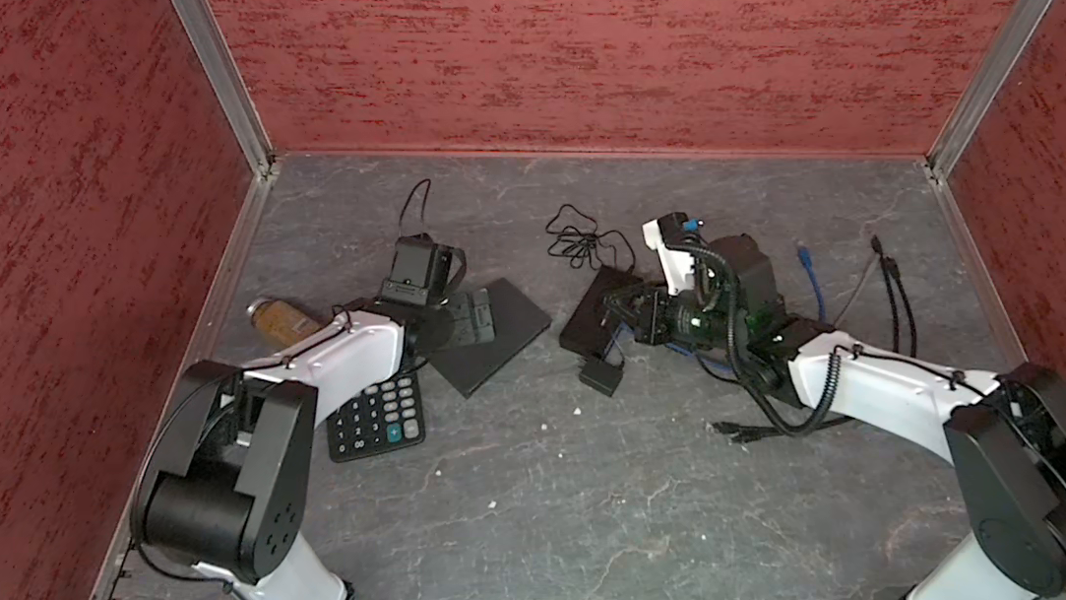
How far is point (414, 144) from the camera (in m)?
1.263
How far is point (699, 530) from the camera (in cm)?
84.6
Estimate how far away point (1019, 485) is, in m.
0.462
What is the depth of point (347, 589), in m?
0.668
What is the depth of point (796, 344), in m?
0.671
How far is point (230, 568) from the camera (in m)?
0.467
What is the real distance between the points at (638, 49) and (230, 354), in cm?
74.5
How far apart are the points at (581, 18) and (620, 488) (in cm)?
65.7
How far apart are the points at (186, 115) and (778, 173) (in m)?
0.945
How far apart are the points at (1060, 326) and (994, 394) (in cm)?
61.1
